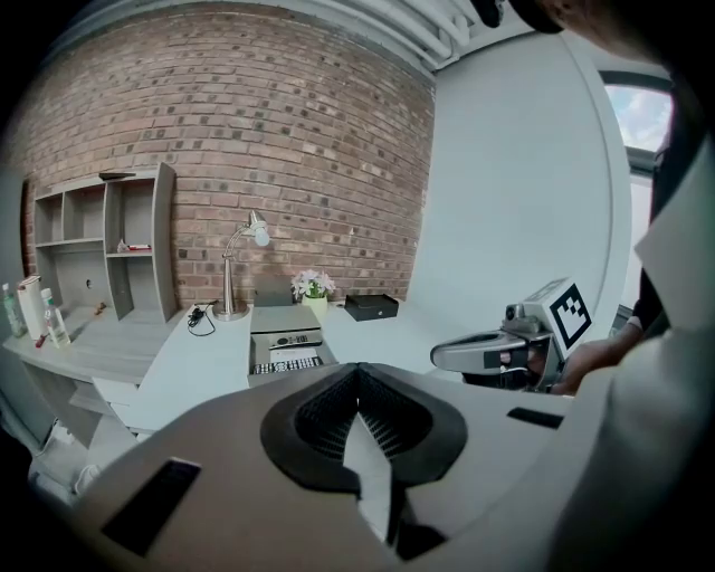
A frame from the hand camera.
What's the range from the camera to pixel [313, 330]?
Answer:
57.1 centimetres
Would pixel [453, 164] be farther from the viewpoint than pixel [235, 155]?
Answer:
yes
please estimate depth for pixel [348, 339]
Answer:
62.2 centimetres
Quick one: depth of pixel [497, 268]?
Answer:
70.7 centimetres
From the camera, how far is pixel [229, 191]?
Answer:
56.1 centimetres
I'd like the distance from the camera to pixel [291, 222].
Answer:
72.8 centimetres
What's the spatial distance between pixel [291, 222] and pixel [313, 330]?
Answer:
49.4 centimetres
